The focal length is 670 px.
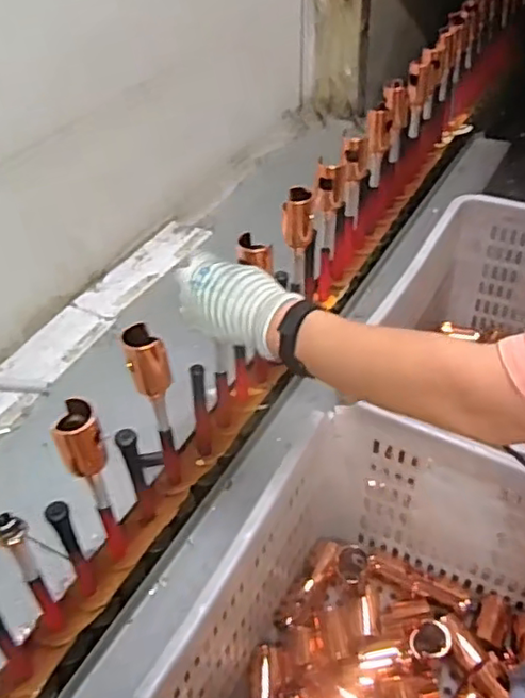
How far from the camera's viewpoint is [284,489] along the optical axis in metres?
0.696

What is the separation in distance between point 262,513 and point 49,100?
2.425ft

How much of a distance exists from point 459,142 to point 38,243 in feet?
3.421

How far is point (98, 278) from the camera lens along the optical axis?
3.925ft

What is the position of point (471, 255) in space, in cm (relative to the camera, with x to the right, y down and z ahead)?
(38.3, -17.0, 124.0)

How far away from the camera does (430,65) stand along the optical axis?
4.403 feet

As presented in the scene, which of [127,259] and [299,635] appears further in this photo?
[127,259]

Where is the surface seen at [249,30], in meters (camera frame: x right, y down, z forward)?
(-0.028, -0.691, 1.489)

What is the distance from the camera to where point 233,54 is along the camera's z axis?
1.458 metres

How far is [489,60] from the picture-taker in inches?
73.53

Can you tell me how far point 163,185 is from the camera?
1344 millimetres

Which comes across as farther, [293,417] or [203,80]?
[203,80]

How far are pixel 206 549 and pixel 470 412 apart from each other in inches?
15.51

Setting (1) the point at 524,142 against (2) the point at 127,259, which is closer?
(2) the point at 127,259

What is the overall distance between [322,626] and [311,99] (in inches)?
52.73

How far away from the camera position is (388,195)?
130.3cm

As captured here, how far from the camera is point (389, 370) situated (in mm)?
557

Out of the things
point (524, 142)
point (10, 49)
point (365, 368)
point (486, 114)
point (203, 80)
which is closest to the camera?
point (365, 368)

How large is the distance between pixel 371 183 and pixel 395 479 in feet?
1.862

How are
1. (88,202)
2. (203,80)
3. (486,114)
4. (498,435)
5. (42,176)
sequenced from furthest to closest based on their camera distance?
(486,114) → (203,80) → (88,202) → (42,176) → (498,435)

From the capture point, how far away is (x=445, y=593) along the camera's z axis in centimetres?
87.3

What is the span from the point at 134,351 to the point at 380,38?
1.634 metres

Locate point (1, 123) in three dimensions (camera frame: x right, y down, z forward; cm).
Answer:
(-36.3, -31.2, 94.7)
